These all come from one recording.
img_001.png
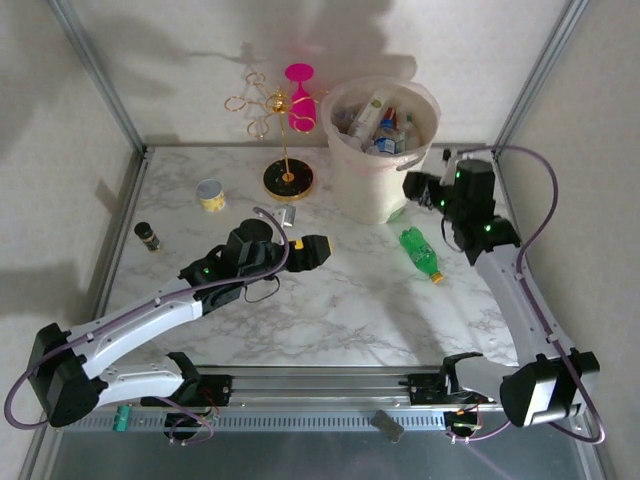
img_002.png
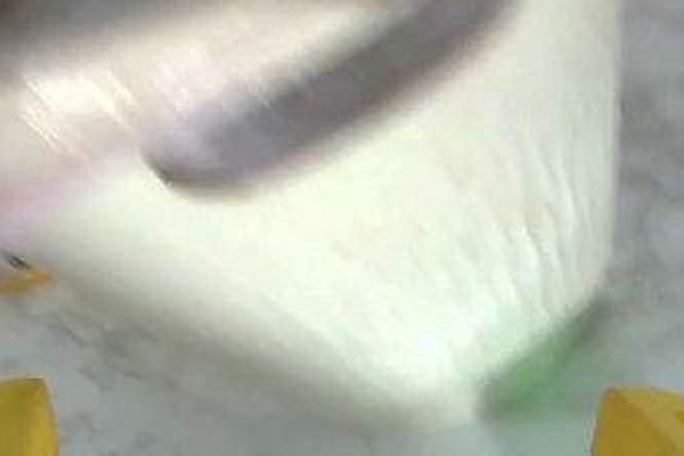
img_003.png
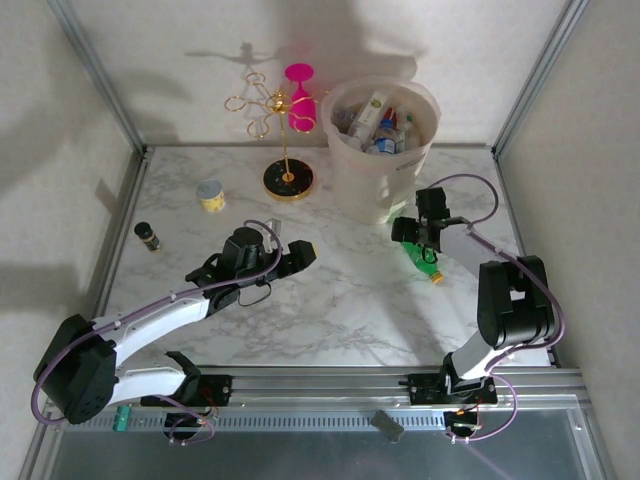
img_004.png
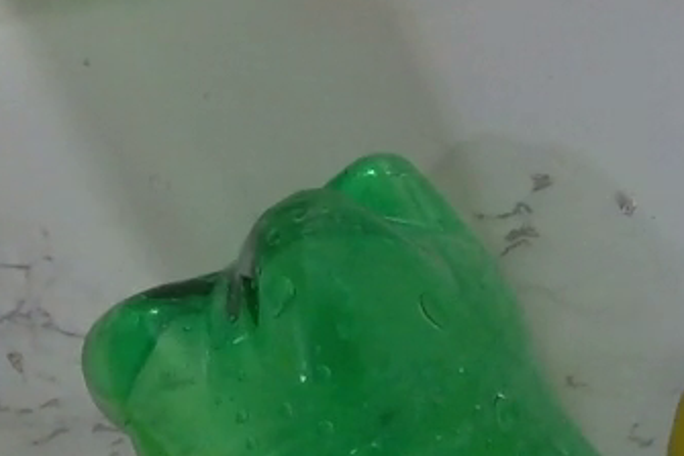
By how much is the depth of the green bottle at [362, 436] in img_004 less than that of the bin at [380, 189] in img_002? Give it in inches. 3 inches.
